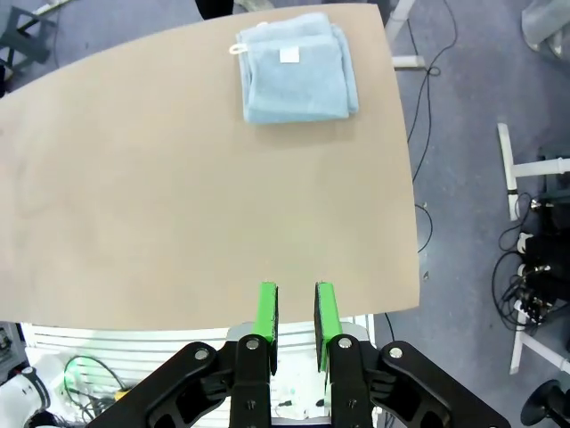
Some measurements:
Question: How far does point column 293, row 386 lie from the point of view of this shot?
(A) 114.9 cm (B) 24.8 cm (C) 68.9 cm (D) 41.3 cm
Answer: C

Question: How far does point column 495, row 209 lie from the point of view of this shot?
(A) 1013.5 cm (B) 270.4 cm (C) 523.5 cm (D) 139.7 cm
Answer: D

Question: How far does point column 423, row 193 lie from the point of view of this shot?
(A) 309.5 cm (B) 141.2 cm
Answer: B

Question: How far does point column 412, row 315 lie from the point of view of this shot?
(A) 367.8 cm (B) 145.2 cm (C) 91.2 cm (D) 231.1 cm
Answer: B

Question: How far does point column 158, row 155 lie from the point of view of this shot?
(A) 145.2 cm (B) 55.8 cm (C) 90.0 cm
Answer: B

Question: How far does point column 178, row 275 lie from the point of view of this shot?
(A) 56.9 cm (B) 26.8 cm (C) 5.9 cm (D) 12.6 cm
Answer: A

